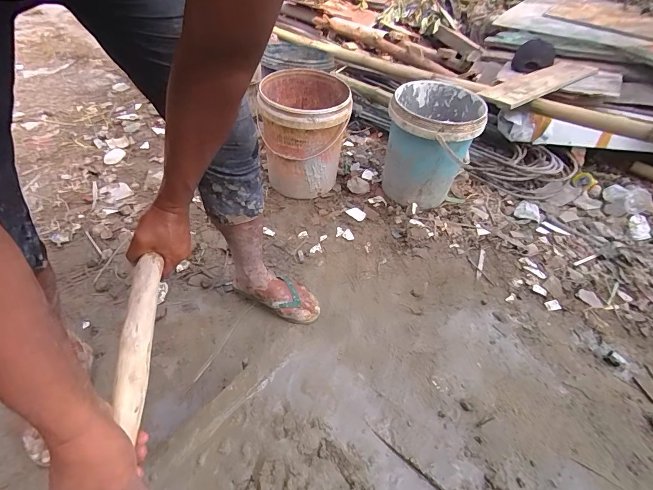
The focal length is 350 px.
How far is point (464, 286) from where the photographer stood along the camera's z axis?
3.401 feet

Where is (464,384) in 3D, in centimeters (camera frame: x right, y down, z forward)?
(32.6, 32.9, 81.5)

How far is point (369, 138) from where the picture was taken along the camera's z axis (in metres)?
1.633

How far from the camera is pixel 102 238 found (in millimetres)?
1089

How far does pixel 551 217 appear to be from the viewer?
132.2 cm

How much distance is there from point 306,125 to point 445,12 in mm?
1995

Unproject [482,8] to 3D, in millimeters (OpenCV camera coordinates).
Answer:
(998, -1506, 2204)

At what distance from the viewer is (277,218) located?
1217 millimetres

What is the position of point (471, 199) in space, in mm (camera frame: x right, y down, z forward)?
(558, -177, 1331)

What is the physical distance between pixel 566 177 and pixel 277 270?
123.6 cm

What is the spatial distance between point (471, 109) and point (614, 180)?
80.2 centimetres

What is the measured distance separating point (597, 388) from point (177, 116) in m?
1.100

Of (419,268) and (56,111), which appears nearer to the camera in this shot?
(419,268)

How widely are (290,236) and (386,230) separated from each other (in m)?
0.334

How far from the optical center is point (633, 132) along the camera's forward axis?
4.191 feet

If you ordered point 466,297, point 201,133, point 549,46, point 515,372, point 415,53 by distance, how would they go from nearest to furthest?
1. point 201,133
2. point 515,372
3. point 466,297
4. point 549,46
5. point 415,53

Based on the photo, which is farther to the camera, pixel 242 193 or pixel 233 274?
pixel 233 274

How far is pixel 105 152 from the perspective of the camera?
1430 mm

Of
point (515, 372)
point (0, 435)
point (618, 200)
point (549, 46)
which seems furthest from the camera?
point (549, 46)

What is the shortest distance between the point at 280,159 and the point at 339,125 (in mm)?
238

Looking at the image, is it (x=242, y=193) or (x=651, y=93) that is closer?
(x=242, y=193)

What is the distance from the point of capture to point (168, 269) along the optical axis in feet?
1.711

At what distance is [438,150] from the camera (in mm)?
1142
